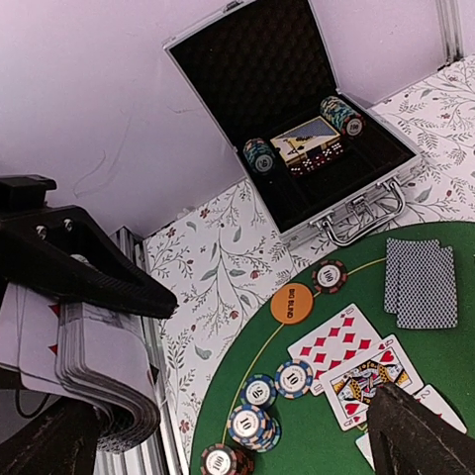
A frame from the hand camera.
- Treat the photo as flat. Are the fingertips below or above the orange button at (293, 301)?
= below
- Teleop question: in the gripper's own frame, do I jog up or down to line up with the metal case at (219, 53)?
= up
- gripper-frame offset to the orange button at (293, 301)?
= right: 7.1 cm / down: 13.3 cm / forward: 23.5 cm
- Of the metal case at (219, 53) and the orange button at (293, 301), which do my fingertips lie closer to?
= orange button
